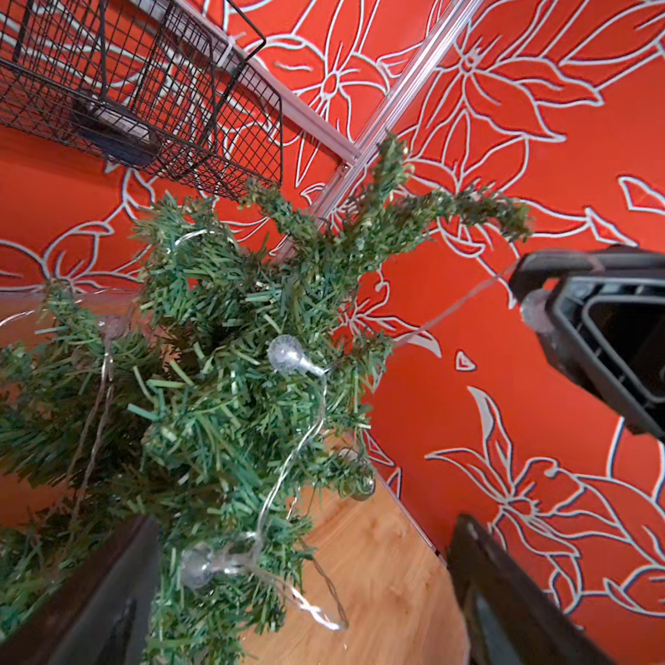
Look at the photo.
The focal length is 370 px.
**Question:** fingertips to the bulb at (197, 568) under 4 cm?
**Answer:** no

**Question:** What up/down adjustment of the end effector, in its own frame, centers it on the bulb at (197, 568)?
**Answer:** down by 7.3 cm

